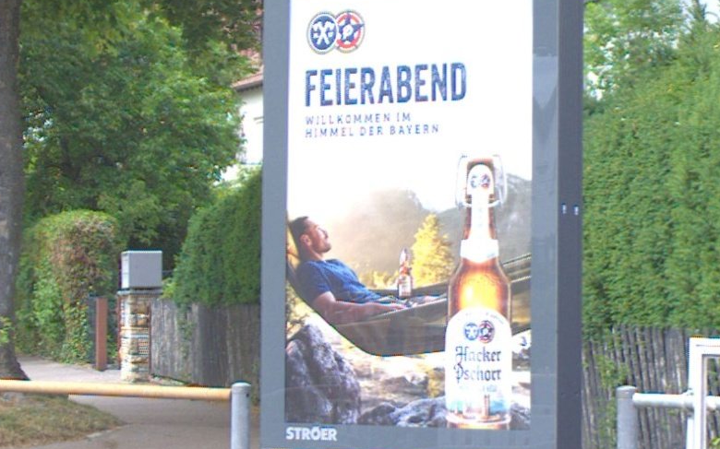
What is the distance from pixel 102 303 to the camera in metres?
44.0

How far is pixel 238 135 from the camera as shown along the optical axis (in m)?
51.1

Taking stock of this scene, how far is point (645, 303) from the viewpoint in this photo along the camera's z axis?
56.2ft

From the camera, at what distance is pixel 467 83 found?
39.7ft

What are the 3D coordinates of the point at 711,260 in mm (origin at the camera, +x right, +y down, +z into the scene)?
(1750, 179, 15818)

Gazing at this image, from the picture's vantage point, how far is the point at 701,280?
15868mm

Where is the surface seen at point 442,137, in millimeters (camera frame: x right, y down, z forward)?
(320, -333, 12209)

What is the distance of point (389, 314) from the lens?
12342 millimetres

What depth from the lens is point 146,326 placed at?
42.5m

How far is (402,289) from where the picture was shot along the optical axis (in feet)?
40.4

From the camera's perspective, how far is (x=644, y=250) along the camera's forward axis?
55.9 feet
